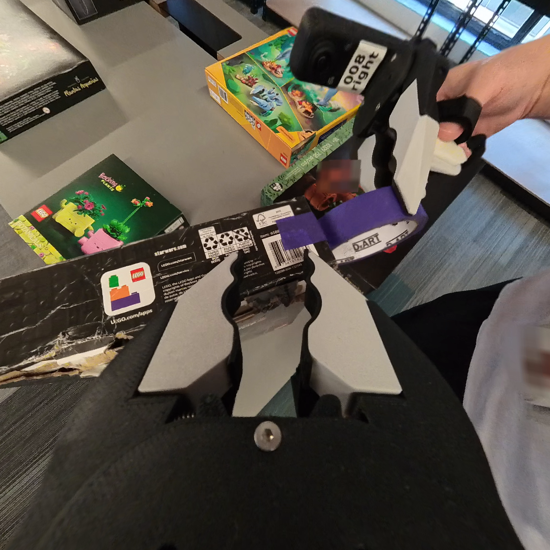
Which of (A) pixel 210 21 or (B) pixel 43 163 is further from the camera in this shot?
(A) pixel 210 21

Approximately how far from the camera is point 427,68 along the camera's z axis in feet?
0.52

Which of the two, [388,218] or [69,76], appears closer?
[388,218]

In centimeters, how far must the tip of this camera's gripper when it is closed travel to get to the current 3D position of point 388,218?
8.0

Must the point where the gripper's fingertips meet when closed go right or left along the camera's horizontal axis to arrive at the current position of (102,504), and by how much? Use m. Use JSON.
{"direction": "left", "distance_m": 0.030}

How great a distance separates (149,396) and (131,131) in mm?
632

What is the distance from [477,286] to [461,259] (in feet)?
0.51

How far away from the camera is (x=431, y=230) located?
1.29 meters

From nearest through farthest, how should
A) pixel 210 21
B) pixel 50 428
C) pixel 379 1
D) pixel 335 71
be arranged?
pixel 335 71, pixel 210 21, pixel 50 428, pixel 379 1

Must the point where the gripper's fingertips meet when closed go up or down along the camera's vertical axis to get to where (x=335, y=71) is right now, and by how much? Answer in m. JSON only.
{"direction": "up", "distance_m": 0.170}

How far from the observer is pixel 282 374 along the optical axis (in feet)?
1.23

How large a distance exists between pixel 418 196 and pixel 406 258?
123.6cm

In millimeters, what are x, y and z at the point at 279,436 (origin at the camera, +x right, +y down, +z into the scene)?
(1, 36, 51)

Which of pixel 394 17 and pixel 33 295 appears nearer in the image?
pixel 33 295

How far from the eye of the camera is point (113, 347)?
5.17 inches

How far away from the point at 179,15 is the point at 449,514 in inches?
40.10

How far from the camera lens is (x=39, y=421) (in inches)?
35.54

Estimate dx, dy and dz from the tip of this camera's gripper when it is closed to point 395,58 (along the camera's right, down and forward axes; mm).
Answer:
(103, -169, 43)

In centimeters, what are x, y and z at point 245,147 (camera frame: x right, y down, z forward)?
(-6.7, -28.6, 51.6)

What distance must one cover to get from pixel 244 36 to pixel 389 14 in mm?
1912

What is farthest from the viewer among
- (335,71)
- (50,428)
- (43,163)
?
(50,428)

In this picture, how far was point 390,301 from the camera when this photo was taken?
114.6 centimetres

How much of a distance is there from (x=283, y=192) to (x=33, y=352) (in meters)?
0.38

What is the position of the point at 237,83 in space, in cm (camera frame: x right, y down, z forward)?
(-7.9, -40.6, 48.9)

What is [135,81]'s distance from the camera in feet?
1.82

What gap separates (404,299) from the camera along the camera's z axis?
1.16 meters

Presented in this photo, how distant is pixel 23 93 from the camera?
1.489 ft
